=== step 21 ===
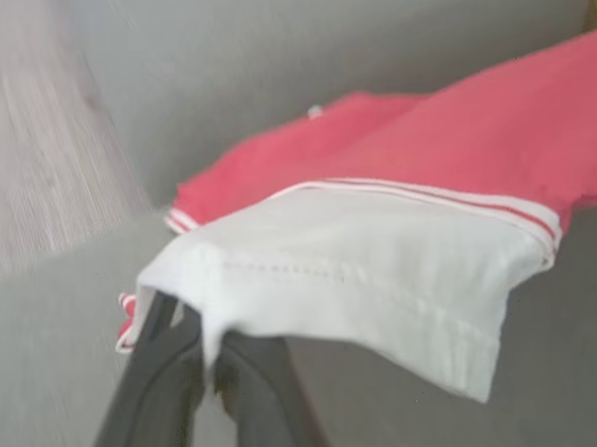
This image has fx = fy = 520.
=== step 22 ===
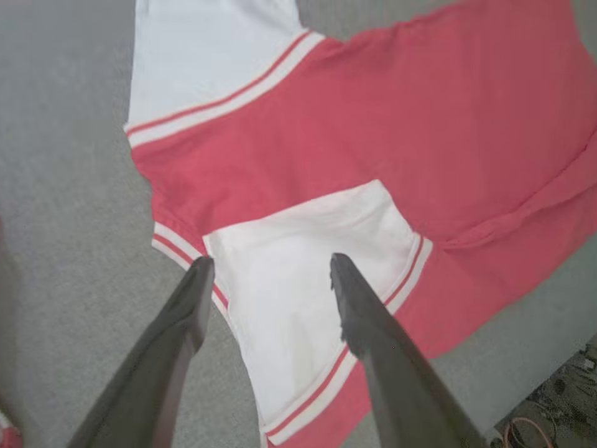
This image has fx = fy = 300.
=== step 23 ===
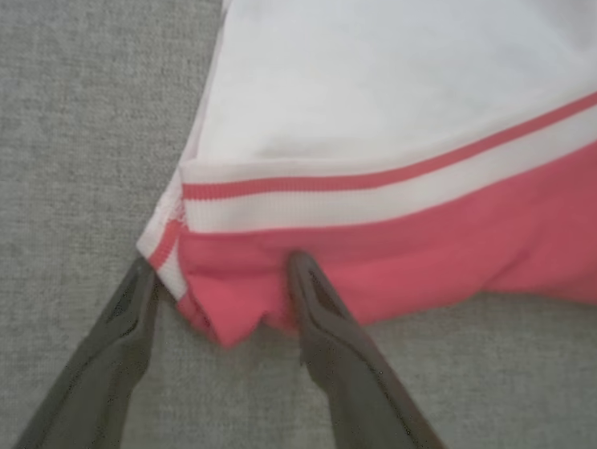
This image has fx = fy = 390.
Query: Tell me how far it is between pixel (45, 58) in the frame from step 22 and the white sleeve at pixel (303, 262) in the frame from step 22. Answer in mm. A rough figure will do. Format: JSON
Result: {"answer_mm": 238}
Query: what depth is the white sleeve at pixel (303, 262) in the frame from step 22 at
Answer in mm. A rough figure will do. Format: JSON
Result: {"answer_mm": 196}
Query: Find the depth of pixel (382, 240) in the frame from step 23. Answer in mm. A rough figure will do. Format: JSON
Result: {"answer_mm": 106}
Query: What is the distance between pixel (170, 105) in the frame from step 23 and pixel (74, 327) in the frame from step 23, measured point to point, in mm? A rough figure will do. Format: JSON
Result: {"answer_mm": 61}
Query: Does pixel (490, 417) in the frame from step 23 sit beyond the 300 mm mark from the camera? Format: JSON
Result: {"answer": false}
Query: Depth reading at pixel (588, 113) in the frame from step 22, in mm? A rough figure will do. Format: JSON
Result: {"answer_mm": 287}
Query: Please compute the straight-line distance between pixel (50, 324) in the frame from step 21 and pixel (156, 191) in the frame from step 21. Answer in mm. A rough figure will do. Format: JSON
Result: {"answer_mm": 279}
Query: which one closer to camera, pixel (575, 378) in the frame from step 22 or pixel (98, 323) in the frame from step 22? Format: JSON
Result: {"answer": "pixel (98, 323) in the frame from step 22"}
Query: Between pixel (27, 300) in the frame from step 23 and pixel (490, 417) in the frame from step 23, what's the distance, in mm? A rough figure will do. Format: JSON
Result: {"answer_mm": 133}
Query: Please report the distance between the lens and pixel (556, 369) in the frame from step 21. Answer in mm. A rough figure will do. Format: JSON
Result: {"answer_mm": 306}
